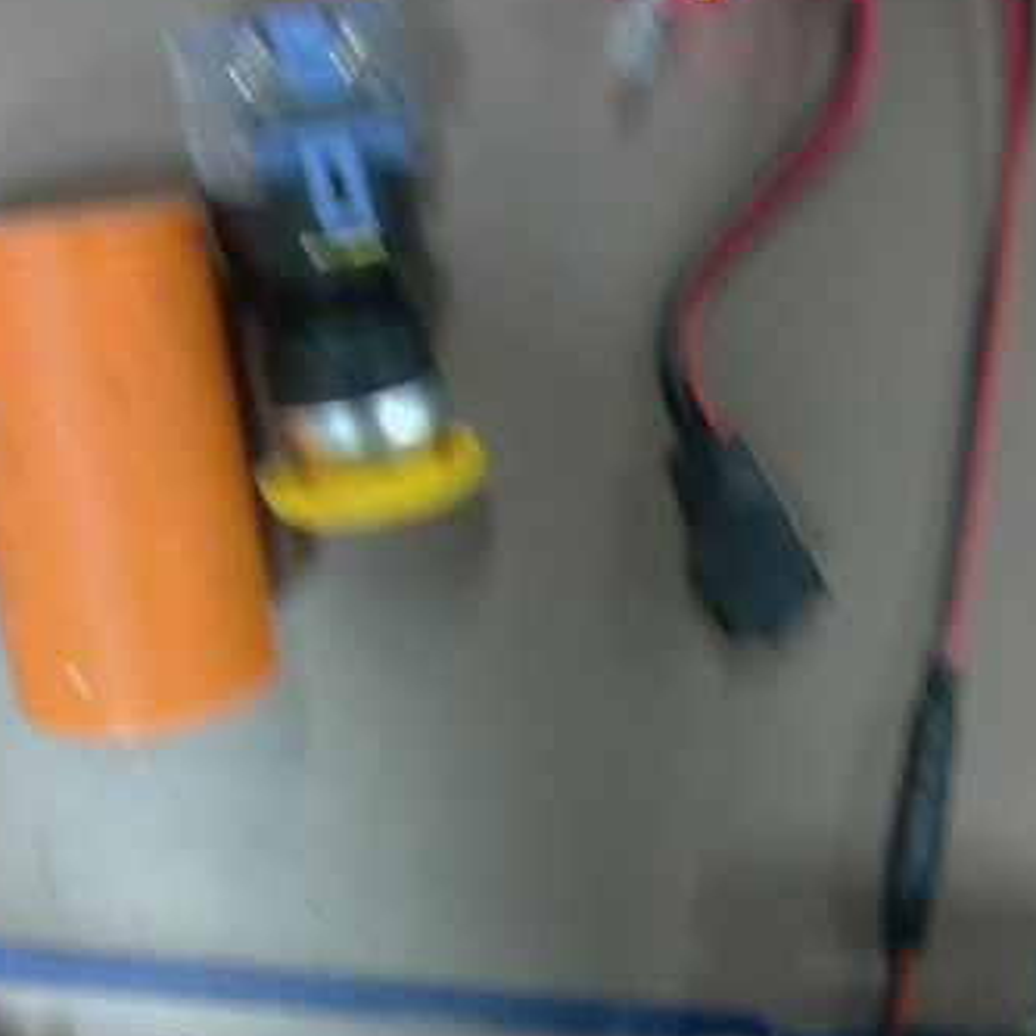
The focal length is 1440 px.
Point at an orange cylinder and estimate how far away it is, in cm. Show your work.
Pixel: (73, 315)
Edges: (57, 212), (156, 729)
Size in pixels = sqrt((156 - 57)**2 + (729 - 212)**2) = 526 px
Physical size ~ 8.5 cm
Distance = focal length * physical size / size in pixels = 1440 * 8.5 / 526 = 23.3 cm
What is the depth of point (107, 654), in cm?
23.7
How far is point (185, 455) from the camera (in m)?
0.23
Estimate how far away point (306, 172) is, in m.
0.22
